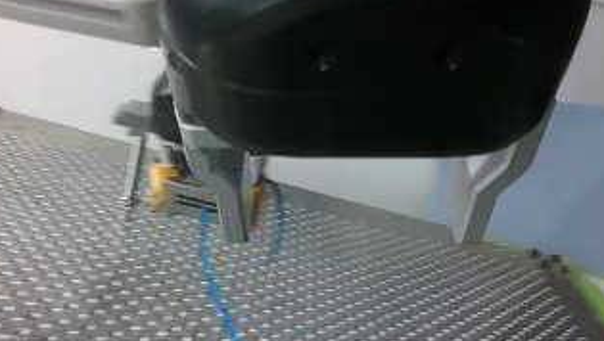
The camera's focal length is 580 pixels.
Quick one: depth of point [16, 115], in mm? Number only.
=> 748
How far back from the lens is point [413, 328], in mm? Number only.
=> 550
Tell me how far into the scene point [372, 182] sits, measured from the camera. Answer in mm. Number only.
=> 1007
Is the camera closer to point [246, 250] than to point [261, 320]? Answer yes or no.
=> No
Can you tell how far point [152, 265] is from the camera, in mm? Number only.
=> 531
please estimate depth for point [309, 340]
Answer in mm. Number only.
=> 494
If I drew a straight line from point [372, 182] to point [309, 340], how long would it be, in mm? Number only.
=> 540
